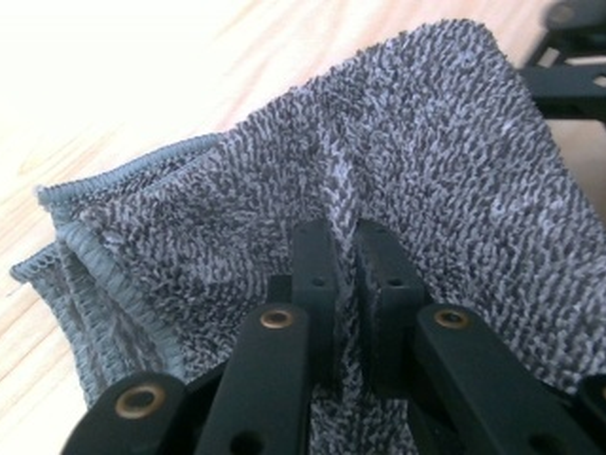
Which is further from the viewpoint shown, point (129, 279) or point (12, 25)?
point (12, 25)

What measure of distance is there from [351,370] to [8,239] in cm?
15.4

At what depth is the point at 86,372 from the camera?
0.123m

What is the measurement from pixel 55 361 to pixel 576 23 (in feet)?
0.697

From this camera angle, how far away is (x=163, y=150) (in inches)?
6.72

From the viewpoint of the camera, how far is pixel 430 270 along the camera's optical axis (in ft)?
0.319

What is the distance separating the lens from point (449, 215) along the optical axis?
0.322 feet

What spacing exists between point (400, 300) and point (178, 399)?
4.1cm

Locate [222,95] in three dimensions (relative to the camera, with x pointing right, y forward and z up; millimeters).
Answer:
(-36, 184, 59)

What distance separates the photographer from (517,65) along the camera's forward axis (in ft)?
0.609

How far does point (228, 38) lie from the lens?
7.62 inches

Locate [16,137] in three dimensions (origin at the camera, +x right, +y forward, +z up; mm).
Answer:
(-128, 179, 40)

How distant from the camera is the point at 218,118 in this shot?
0.180 m

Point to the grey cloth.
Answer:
(353, 190)

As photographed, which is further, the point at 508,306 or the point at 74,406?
the point at 74,406

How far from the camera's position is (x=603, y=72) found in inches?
4.63

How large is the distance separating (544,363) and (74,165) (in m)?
0.181

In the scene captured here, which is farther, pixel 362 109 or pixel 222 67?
pixel 222 67
